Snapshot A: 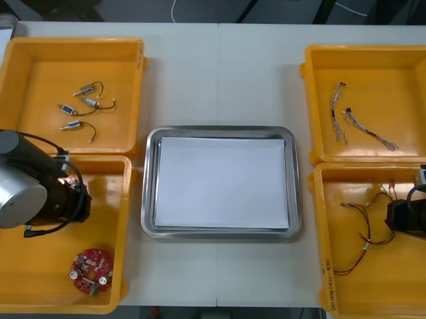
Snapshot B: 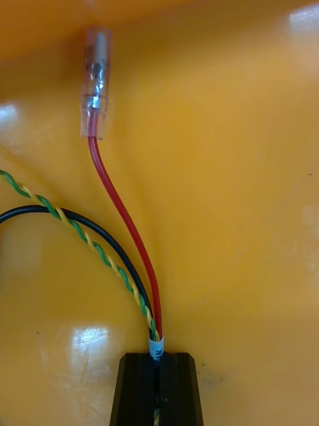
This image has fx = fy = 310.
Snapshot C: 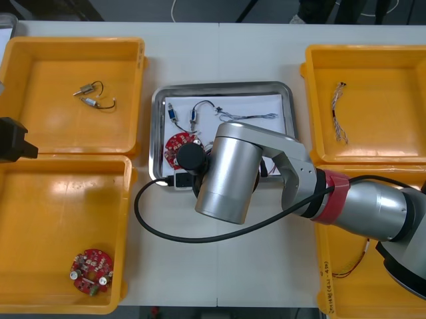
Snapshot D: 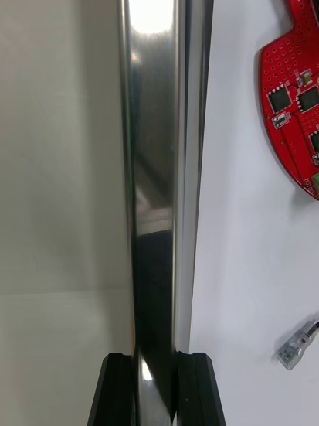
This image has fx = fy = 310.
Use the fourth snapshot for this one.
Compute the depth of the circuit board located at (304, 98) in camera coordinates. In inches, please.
3.7 in

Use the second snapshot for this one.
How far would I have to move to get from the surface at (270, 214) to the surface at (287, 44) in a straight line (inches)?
1.7 in

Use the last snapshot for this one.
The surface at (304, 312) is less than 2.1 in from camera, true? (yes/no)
no

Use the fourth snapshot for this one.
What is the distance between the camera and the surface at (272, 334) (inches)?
5.2 in

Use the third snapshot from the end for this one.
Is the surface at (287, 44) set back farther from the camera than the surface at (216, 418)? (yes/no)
no

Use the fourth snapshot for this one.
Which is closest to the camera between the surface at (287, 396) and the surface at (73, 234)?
the surface at (73, 234)

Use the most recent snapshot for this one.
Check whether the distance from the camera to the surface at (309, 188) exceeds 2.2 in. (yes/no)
yes

